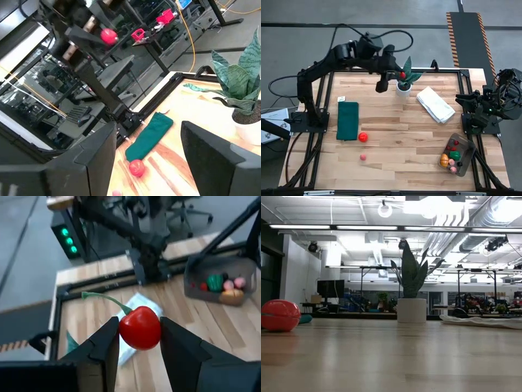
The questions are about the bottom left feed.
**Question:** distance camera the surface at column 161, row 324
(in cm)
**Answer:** 10.0

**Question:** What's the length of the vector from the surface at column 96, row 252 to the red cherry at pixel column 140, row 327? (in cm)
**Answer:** 223.9

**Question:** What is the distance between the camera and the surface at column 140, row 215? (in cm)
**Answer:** 58.4

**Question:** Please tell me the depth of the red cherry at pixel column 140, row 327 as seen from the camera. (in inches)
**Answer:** 3.9

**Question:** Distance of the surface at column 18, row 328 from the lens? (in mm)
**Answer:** 1775

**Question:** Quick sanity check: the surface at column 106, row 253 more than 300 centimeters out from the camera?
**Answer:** no

